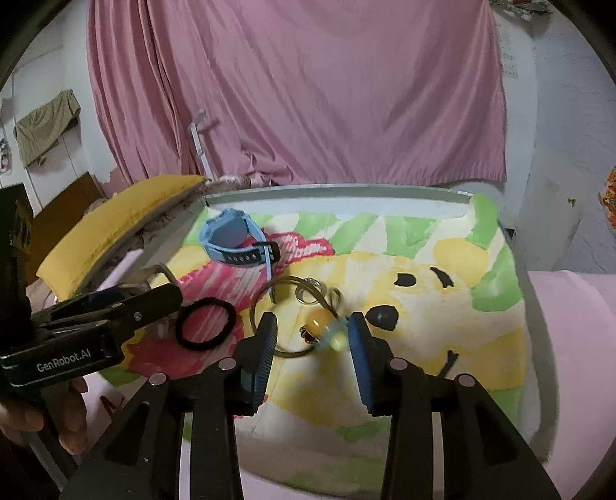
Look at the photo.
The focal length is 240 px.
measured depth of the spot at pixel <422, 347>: 0.13m.
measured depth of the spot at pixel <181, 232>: 0.27m.
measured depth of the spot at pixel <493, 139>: 0.71m.
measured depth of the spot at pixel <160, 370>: 0.13m.
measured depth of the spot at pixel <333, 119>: 0.92m.
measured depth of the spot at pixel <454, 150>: 0.82m.
